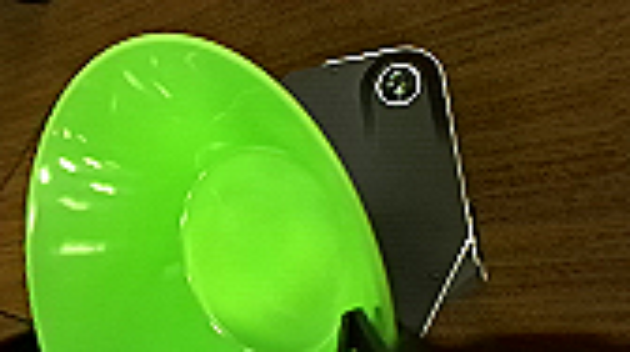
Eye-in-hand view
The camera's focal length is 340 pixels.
The depth of the green bowl near (x=208, y=207) is 17.7cm.
Judging by eye, the spot at pixel (x=369, y=114) is 47.3cm from the camera.
The distance from the camera to the spot at pixel (x=106, y=129) is 16.1cm.
Looking through the camera, the spot at pixel (x=331, y=95) is about 49.3cm away.
From where the picture was taken, the spot at pixel (x=583, y=170) is about 57.8cm away.
Measured from the camera, the spot at pixel (x=268, y=61) is 81.3cm away.
The distance from the camera to the spot at pixel (x=223, y=320) is 17.6cm.
